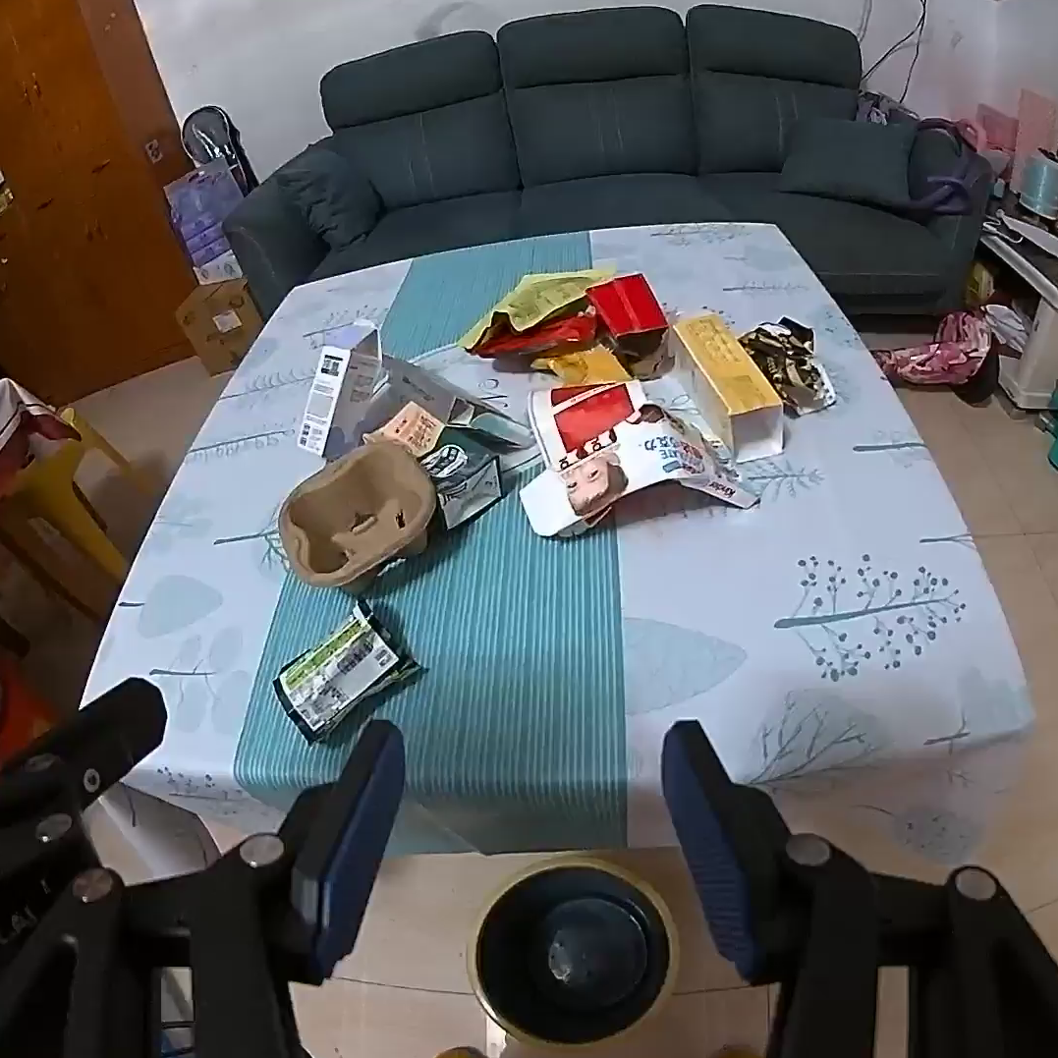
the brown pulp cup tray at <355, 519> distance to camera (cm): 40.7
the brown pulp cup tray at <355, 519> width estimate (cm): 10.2
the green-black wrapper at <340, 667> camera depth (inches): 13.0
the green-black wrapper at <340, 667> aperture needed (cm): 4.1
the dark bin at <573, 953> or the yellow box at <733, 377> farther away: dark bin
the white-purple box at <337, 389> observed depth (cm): 42.3
